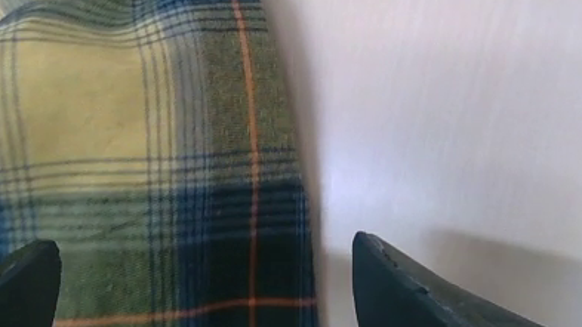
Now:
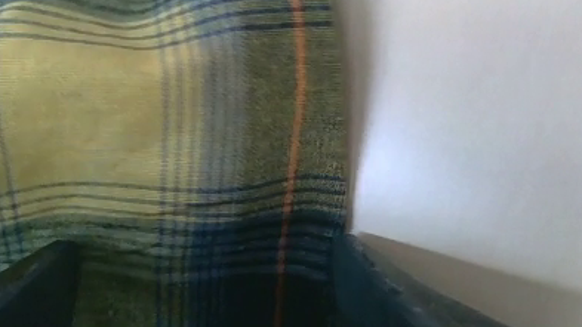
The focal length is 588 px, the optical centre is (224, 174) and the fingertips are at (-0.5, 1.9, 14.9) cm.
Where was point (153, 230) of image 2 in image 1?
[143, 199]
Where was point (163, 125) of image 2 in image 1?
[146, 102]
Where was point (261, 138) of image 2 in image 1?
[223, 112]
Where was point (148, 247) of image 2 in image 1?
[140, 216]
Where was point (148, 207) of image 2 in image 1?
[138, 177]
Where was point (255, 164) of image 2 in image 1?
[221, 134]
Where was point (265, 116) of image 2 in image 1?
[224, 94]
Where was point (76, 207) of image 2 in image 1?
[78, 185]
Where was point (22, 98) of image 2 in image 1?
[36, 84]
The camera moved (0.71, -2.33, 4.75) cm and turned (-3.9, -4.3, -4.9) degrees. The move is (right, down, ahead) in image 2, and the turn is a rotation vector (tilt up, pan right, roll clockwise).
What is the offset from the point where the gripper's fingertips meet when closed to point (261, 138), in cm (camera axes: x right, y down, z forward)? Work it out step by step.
In image 1: (223, 112)
Lens distortion: small
Without the rotation = (223, 112) rotated by (3.9, 4.3, 4.9) degrees = (274, 73)
Parallax in y = 73 - 138 = -65 px
Pixels from centre = 73 - 174 = -101 px
Depth = (focal length * move down - pixels from centre * move ahead) / parallax = (588 * (-2.33) - (-101) * 4.75) / (-65) = (-1370.04 - (-479.75)) / (-65) = -890.29 / (-65) = 13.7 cm
Right of the camera = (x - centre x) * depth / focal length = (261 - 224) * 13.7 / 588 = 0.9 cm
Down from the camera = (y - centre y) * depth / focal length = (138 - 174) * 13.7 / 588 = -0.8 cm
From the fingertips = (right, down, depth) - fingertips = (0.9, -0.8, 13.7) - (-0.5, 1.9, 14.9) = (1.4, -2.7, -1.2) cm
Would the fingertips close on that exact spot? no
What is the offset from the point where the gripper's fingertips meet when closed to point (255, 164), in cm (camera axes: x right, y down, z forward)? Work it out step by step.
In image 1: (221, 134)
Lens distortion: small
Without the rotation = (221, 134) rotated by (3.9, 4.3, 4.9) degrees = (270, 95)
Parallax in y = 95 - 164 = -69 px
Pixels from centre = 95 - 174 = -79 px
Depth = (focal length * move down - pixels from centre * move ahead) / parallax = (588 * (-2.33) - (-79) * 4.75) / (-69) = (-1370.04 - (-375.25)) / (-69) = -994.79 / (-69) = 14.4 cm
Right of the camera = (x - centre x) * depth / focal length = (255 - 224) * 14.4 / 588 = 0.8 cm
Down from the camera = (y - centre y) * depth / focal length = (164 - 174) * 14.4 / 588 = -0.2 cm
From the fingertips = (right, down, depth) - fingertips = (0.8, -0.2, 14.4) - (-0.5, 1.9, 14.9) = (1.3, -2.1, -0.5) cm
Would the fingertips close on that exact spot? maybe
